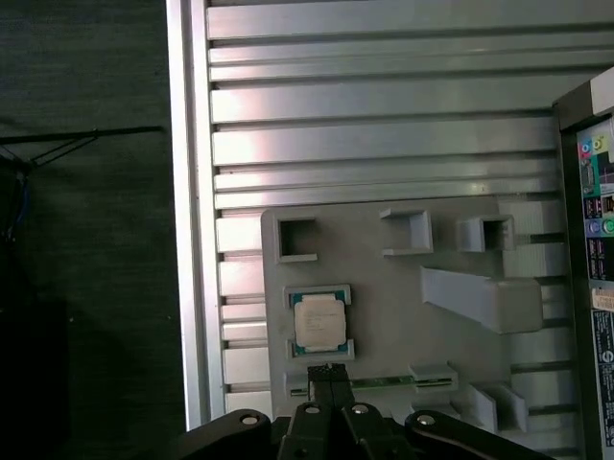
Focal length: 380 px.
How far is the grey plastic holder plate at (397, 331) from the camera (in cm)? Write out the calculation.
Actual size: about 15.6 cm
Edge pixels: (378, 202), (390, 375)
Size in the image = sqrt((390 - 378)^2 + (375 - 202)^2) = 173 px
Distance = focal length * actual size / size in the image = 380 * 15.6 / 173 = 34.3 cm
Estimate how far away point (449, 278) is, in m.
0.285
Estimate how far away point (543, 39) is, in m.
0.359
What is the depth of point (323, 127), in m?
0.354
